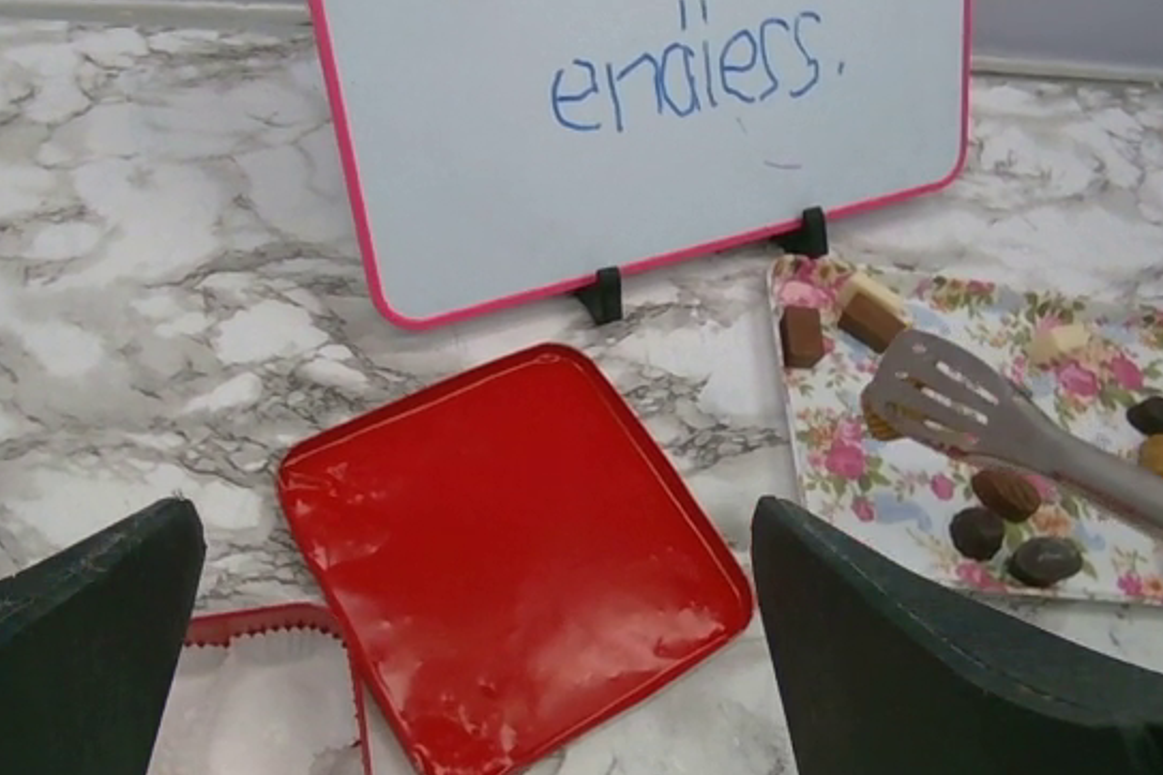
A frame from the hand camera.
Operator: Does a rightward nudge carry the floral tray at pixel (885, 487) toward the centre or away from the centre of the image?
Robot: away from the centre
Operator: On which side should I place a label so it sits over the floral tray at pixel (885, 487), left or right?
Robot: right
